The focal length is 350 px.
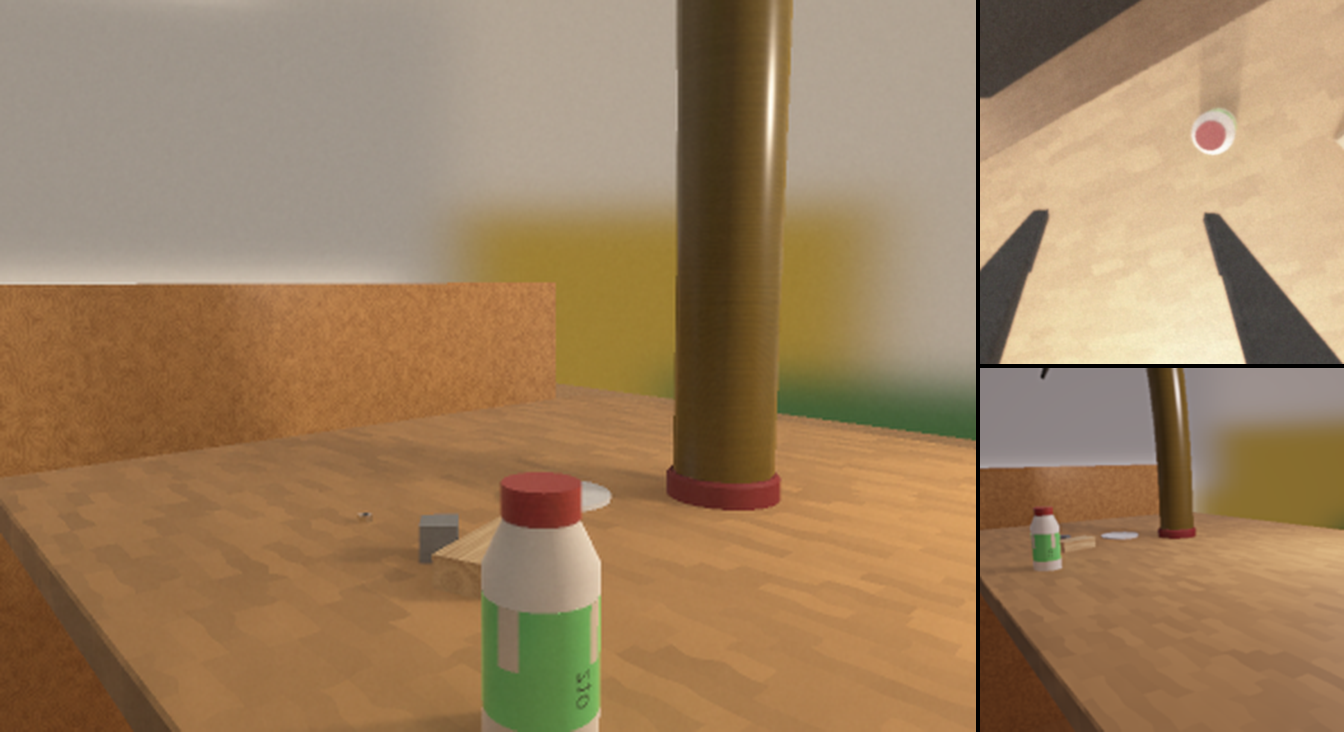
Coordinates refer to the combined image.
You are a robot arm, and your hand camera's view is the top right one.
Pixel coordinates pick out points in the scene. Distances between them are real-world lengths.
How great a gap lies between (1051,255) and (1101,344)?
16.5cm

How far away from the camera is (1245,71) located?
1.394ft

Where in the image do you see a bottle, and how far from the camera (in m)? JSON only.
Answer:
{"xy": [1214, 131], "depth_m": 0.350}

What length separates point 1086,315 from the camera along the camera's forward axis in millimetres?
563

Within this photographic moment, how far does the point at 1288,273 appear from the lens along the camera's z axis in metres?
0.473

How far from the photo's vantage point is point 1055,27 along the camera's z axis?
0.980 meters

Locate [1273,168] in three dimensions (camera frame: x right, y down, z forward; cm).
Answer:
(13.3, -1.6, 44.5)

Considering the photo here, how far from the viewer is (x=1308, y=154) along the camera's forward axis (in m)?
0.433

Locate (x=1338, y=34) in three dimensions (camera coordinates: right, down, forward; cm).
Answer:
(18.7, -15.8, 39.6)

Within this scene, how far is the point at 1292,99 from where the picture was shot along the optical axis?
1.383ft

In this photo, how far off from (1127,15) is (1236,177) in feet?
2.868

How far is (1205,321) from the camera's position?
20.33 inches

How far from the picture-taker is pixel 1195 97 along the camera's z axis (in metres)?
0.444
